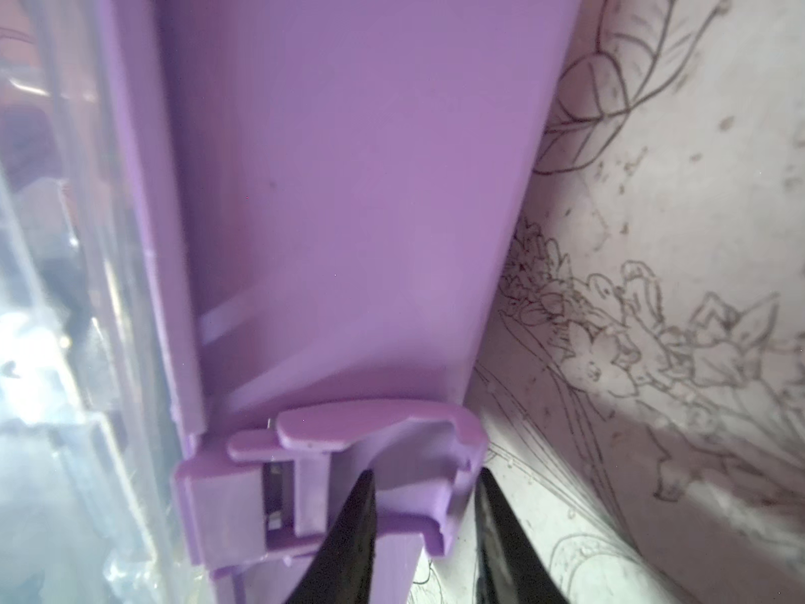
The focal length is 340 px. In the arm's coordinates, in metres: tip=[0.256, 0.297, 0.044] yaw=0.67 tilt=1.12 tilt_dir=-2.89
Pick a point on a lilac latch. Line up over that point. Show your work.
Lilac latch: at (366, 424)
Going straight down, the gripper lands at: (425, 489)
Gap right in the image ≈ 0.008 m, ignoring height (the point only appears left of the landing spot because of the viewpoint)
Gap up in the image ≈ 0.024 m
Image right, in the arm's axes = (cos(yaw), sin(yaw)) = (cos(0.67), sin(0.67)) = (0.784, 0.621)
Image up, in the arm's axes = (-sin(yaw), cos(yaw)) = (-0.621, 0.784)
Move = gap right · image right + gap up · image up = 0.008 · (0.784, 0.621) + 0.024 · (-0.621, 0.784) = (-0.009, 0.024) m
Goal = tip + move = (0.256, 0.297) + (-0.009, 0.024) = (0.247, 0.321) m
Distance to move = √((-0.009)² + 0.024²) = 0.026 m
Lined up before moving (within 0.02 m)? 0.026 ≥ 0.02, so no
